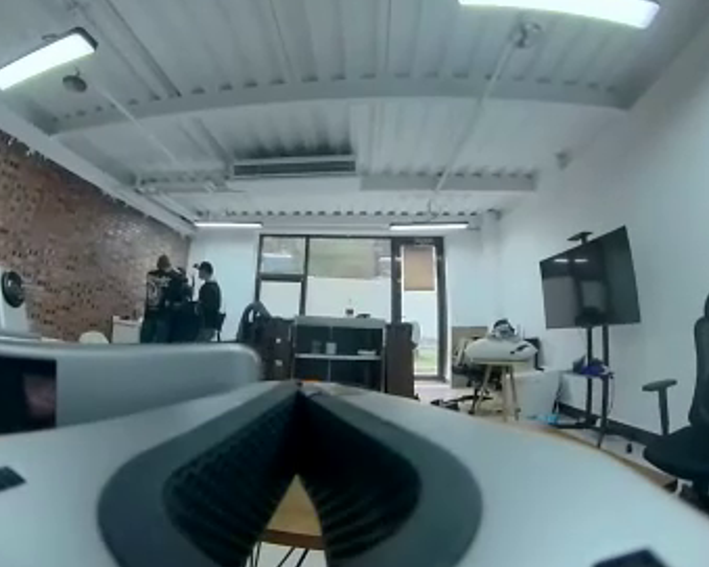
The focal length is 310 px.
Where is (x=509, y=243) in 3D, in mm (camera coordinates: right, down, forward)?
(2347, -540, 4658)

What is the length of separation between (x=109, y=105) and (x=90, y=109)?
29.7 cm

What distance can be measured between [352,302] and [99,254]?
145.35 inches

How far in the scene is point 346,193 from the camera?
431.7cm

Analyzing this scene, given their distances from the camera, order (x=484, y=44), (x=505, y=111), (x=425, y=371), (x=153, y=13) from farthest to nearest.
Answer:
(x=425, y=371) > (x=505, y=111) > (x=484, y=44) > (x=153, y=13)

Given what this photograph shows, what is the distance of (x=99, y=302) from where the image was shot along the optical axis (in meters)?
3.57

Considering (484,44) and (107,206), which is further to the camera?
(107,206)

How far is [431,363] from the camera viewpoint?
4.59 metres

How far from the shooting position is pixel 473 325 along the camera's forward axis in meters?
4.69

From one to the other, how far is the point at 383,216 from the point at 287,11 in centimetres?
335.6

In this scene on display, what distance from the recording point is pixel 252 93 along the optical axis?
2.34m

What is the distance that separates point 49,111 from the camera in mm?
2197

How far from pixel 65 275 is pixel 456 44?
4.91 metres

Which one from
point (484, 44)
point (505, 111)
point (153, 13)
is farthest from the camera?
point (505, 111)

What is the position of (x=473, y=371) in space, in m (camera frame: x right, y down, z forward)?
(1.509, 1.121, 4.012)

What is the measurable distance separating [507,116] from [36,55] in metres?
4.12

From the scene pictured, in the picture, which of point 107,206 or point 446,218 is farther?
point 446,218

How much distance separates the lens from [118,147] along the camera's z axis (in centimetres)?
293.9

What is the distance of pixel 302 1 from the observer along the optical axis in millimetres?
1570

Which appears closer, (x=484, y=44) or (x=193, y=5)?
(x=193, y=5)

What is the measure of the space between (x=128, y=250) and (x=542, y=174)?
6016 millimetres

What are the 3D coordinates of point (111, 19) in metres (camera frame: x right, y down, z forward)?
(-1.731, -1.906, 1.379)

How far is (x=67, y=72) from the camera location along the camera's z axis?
1.74 meters
